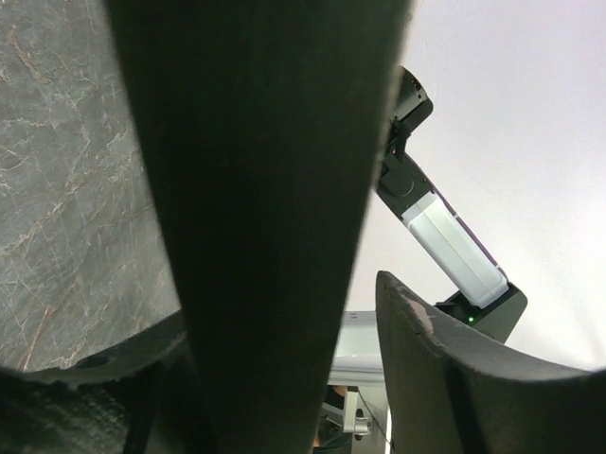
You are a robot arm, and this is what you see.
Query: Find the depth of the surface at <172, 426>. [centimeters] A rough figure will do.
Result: Close to 7 cm.
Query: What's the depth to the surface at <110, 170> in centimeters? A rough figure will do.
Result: The camera is 27 cm from the surface at <110, 170>.
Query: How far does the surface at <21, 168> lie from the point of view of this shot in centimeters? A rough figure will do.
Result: 18 cm or so.
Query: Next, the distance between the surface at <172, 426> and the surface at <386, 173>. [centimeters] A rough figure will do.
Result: Roughly 45 cm in a straight line.
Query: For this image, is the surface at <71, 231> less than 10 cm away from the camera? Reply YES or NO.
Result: NO
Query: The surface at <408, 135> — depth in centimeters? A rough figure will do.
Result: It's roughly 50 cm from the lens.
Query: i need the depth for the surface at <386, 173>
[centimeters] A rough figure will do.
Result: Depth: 49 cm.
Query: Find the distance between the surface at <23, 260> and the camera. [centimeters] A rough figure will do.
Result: The camera is 19 cm from the surface at <23, 260>.
